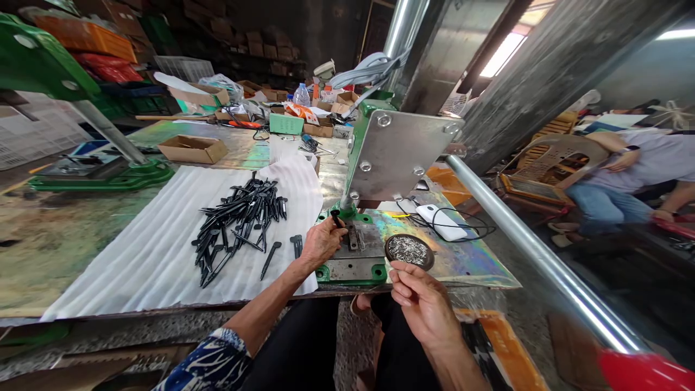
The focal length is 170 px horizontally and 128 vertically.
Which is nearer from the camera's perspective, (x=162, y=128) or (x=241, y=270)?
(x=241, y=270)

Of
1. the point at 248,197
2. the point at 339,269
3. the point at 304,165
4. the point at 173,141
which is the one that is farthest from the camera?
the point at 173,141

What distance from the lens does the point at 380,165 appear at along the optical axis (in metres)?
0.17

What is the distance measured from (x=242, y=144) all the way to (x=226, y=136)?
0.12 m

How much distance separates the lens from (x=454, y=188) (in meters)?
1.47

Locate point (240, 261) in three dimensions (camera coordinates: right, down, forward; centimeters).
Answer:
(-21.1, 17.9, 35.3)

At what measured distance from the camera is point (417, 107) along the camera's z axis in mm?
125

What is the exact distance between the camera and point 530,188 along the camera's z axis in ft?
3.72

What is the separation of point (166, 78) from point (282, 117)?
0.64 m

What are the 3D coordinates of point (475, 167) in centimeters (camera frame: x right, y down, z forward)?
(113.9, -32.9, 146.4)

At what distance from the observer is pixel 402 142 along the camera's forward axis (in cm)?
14.7

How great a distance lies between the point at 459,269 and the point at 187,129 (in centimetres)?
125.7

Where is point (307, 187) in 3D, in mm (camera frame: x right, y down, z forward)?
(-109, -36, 526)

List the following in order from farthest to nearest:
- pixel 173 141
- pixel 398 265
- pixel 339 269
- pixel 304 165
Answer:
pixel 173 141
pixel 304 165
pixel 339 269
pixel 398 265

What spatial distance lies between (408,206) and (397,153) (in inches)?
17.89

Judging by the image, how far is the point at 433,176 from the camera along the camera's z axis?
1.46 m

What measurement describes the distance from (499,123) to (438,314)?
1.59 meters

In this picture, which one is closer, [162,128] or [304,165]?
[304,165]

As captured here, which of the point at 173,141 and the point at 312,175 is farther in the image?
the point at 173,141

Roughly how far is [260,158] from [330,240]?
1.841ft

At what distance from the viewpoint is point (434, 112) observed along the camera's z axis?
129 mm

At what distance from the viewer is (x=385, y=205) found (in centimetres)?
55.5

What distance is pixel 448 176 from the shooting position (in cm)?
141.2
